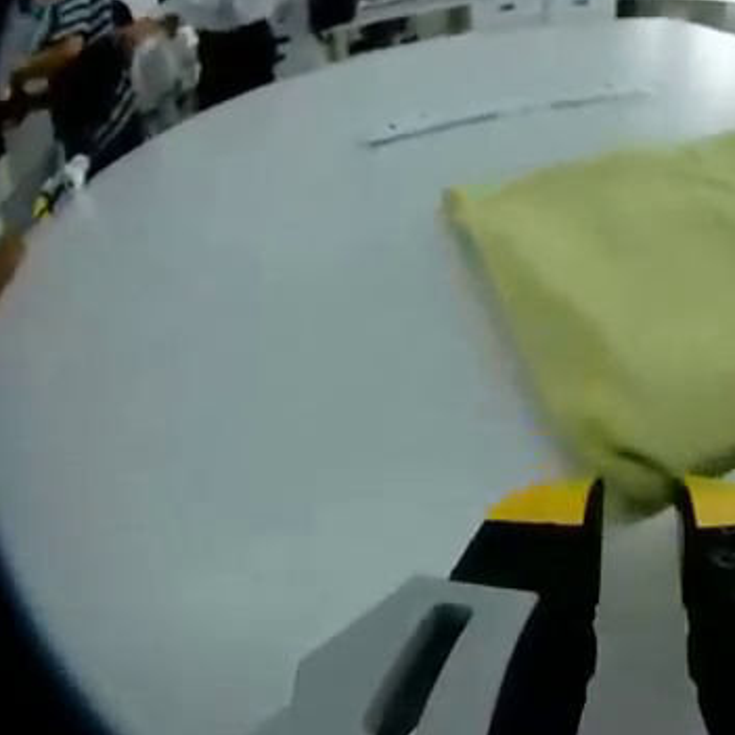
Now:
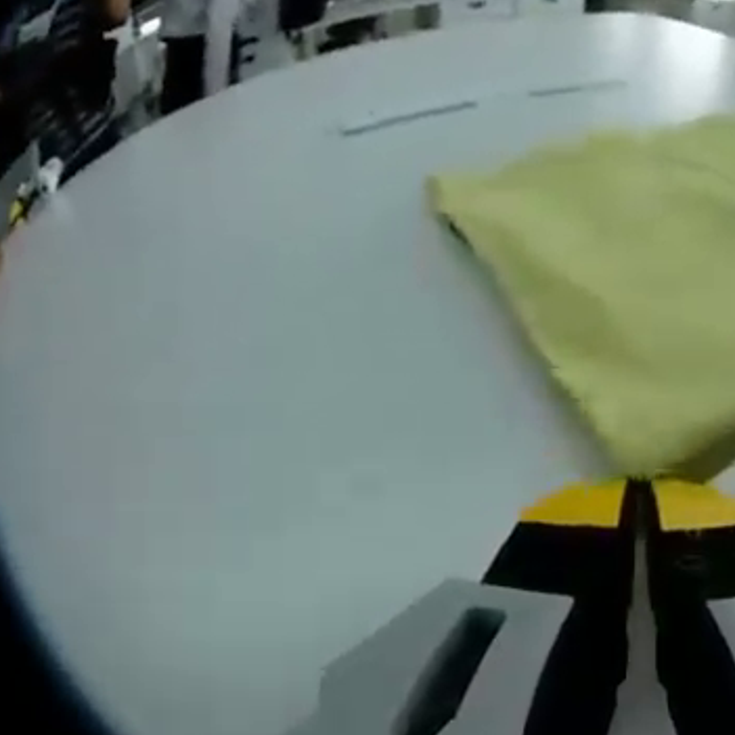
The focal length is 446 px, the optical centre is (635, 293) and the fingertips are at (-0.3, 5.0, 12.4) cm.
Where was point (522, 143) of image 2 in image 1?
[547, 157]
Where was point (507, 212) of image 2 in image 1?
[525, 228]
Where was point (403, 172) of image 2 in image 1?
[423, 185]
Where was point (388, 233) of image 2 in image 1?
[403, 247]
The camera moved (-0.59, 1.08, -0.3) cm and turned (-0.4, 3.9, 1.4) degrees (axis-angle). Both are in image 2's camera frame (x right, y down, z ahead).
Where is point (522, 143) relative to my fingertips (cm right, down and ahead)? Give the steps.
In image 1: (547, 157)
Lens distortion: too large to triangulate
Depth ≈ 30.4 cm
Right of the camera ≈ -8.2 cm
Down from the camera ≈ -10.9 cm
Offset = (right, down, depth) − fingertips = (-8.2, -10.9, 30.4) − (-0.3, 5.0, 12.4) = (-7.9, -15.9, 18.0) cm
Between the fingers? no
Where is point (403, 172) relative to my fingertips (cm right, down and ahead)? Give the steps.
In image 1: (423, 185)
Lens distortion: too large to triangulate
Depth ≈ 26.2 cm
Right of the camera ≈ -15.6 cm
Down from the camera ≈ -8.1 cm
Offset = (right, down, depth) − fingertips = (-15.6, -8.1, 26.2) − (-0.3, 5.0, 12.4) = (-15.3, -13.1, 13.8) cm
Between the fingers? no
